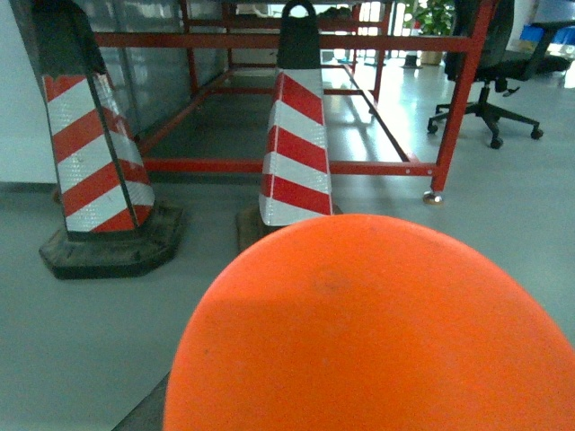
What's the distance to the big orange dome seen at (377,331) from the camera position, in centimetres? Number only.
7.1
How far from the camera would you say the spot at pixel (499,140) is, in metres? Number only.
1.928
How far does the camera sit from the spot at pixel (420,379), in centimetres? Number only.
6.5
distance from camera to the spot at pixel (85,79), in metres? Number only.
0.845
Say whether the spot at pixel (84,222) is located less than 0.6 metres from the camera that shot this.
no
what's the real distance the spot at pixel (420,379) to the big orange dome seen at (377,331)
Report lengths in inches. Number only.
0.4
